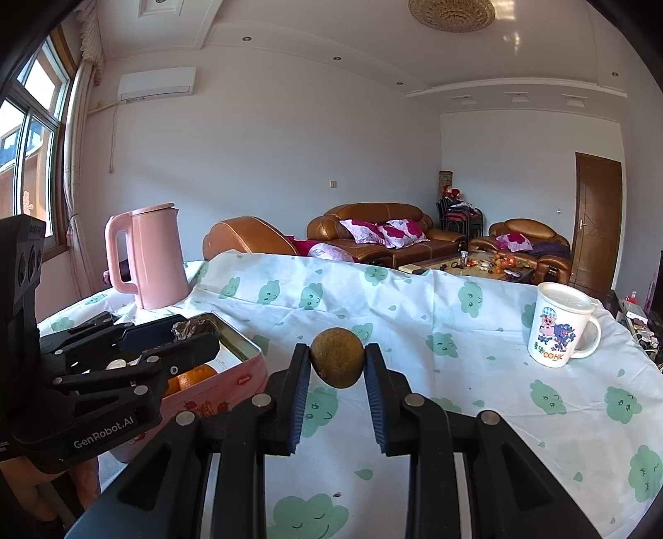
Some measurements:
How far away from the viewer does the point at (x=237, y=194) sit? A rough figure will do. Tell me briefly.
From the viewpoint of this photo, the point at (x=237, y=194) is 235cm away.
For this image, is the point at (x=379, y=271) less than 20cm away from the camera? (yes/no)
no
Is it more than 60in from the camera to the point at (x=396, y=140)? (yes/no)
yes
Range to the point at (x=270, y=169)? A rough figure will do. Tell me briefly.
Along the camera's viewing axis, the point at (x=270, y=169) is 248cm out.
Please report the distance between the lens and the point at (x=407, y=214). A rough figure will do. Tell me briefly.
In this image, the depth of the point at (x=407, y=214) is roughly 346cm.
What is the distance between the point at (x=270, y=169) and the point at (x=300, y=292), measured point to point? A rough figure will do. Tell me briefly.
The distance of the point at (x=270, y=169) from the point at (x=300, y=292) is about 245cm.
